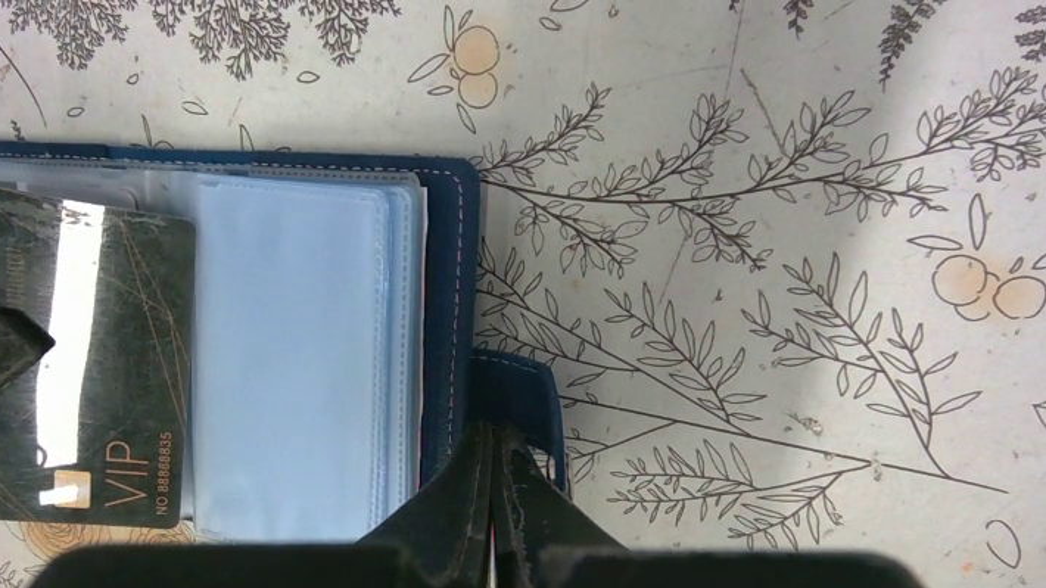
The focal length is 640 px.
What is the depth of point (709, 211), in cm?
12.8
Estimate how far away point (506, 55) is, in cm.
13.2
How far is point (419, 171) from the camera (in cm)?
13.9
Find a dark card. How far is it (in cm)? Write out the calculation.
Pixel: (68, 448)
Edges: (53, 520), (68, 201)
Span in the image = √((68 - 53)² + (520 - 201)²) = 319 px
Actual span ≈ 8.1 cm
Depth = focal length × actual span / span in the image = 640 × 8.1 / 319 = 16.3 cm
